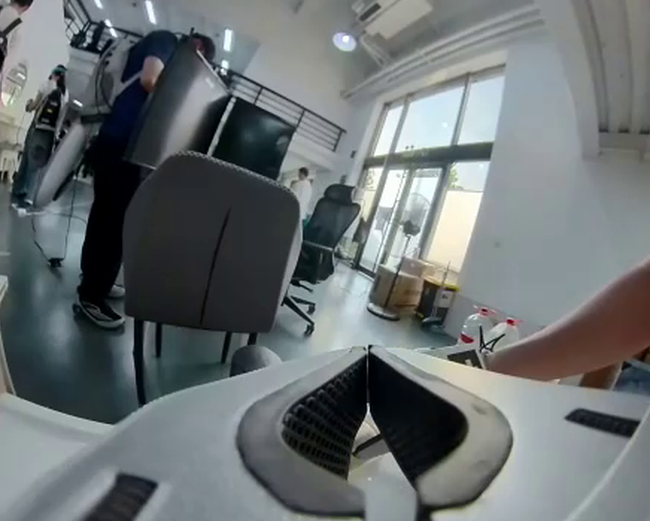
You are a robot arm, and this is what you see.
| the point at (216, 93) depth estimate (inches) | 31 |
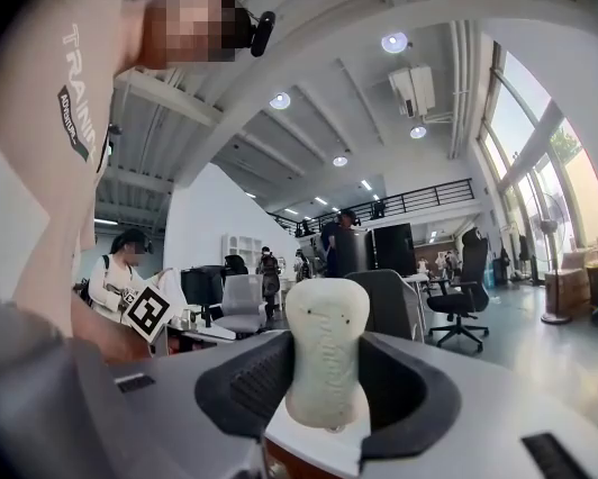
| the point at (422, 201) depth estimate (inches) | 199 |
